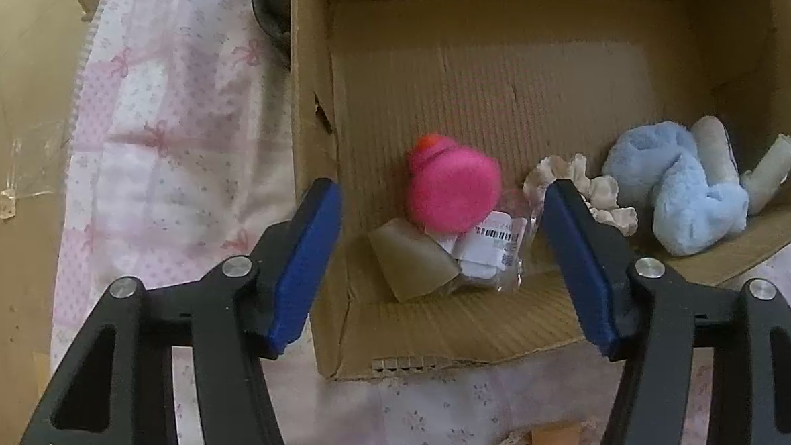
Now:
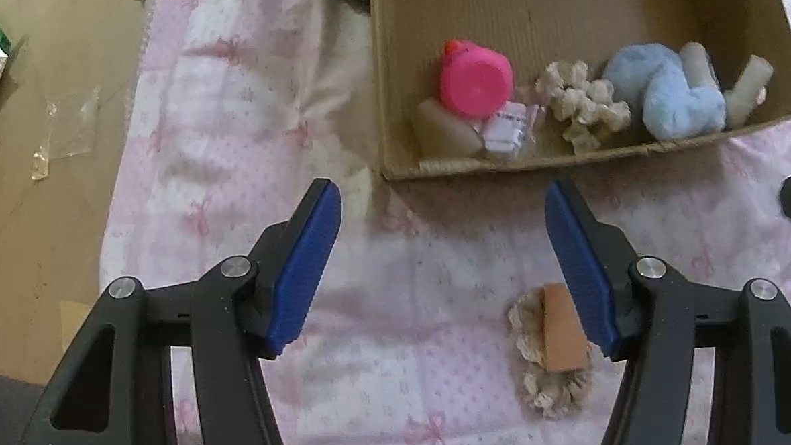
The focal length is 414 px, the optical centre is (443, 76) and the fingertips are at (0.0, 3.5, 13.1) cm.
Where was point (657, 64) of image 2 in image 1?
[672, 156]
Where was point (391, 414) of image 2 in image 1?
out of view
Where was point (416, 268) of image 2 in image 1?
[383, 416]
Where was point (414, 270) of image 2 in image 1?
[381, 417]
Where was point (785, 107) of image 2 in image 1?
out of view
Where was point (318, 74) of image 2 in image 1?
[256, 174]
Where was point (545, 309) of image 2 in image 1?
out of view
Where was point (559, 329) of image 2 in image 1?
out of view
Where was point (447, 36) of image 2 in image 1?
[415, 127]
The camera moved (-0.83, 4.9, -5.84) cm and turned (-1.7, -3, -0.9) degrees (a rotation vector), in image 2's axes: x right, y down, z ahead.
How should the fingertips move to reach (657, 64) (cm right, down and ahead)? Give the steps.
Match in image 1: (672, 156)
Lens distortion: too large to triangulate
Estimated depth ≈ 26.0 cm
Right of the camera ≈ 14.9 cm
Down from the camera ≈ -0.8 cm
From the fingertips = (right, down, depth) - fingertips = (14.9, -0.8, 26.0) - (0.0, 3.5, 13.1) = (14.9, -4.3, 12.9) cm
Between the fingers? no
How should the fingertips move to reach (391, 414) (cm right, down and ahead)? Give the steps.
Match in image 1: out of view, so can't triangulate
Estimated depth ≈ 15.3 cm
Right of the camera ≈ -2.6 cm
Down from the camera ≈ 16.7 cm
From the fingertips = (right, down, depth) - fingertips = (-2.6, 16.7, 15.3) - (0.0, 3.5, 13.1) = (-2.6, 13.2, 2.2) cm
Between the fingers? no
